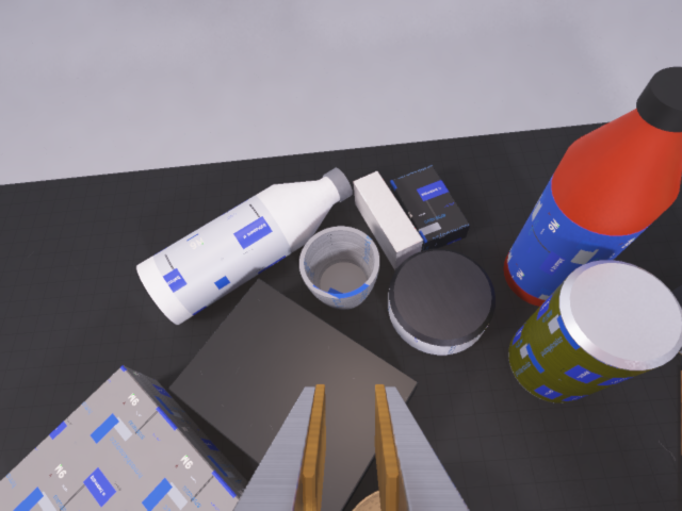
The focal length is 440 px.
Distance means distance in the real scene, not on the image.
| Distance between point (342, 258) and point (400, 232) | 2in |
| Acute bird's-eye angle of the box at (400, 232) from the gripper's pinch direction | 65° |
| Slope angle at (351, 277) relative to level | 0° |
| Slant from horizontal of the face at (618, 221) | 90° |
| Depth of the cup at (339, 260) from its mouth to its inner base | 2in |
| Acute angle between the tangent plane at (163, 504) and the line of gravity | 90° |
